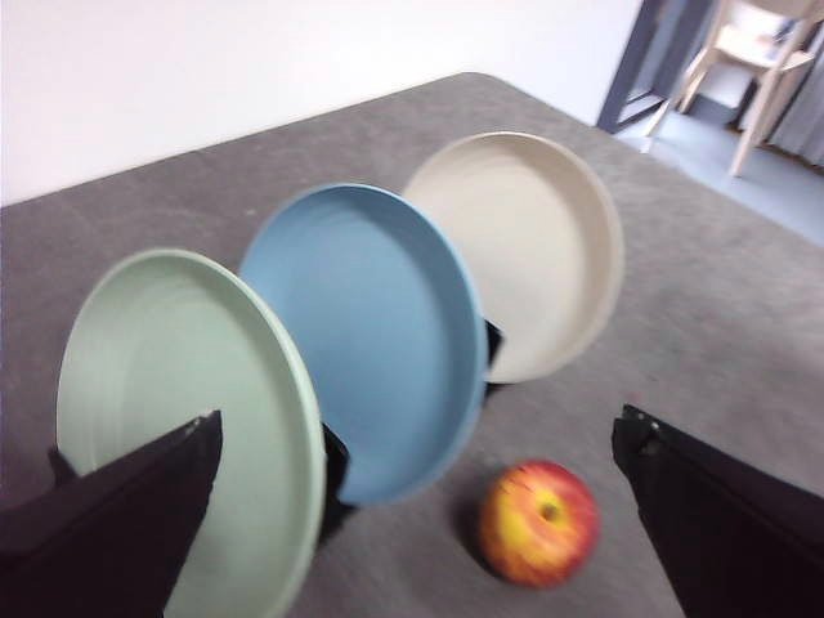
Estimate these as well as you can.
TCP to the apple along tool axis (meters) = 0.177
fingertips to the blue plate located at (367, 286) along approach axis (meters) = 0.260
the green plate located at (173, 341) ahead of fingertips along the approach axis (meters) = 0.198
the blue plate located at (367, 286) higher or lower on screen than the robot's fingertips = higher
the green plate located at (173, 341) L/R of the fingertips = left
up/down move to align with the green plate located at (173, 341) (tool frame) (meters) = 0.065 down
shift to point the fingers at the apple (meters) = 0.071 right, 0.169 down
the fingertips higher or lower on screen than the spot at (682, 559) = higher
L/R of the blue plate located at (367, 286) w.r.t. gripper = left
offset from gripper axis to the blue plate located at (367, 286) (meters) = 0.037 left, 0.051 down
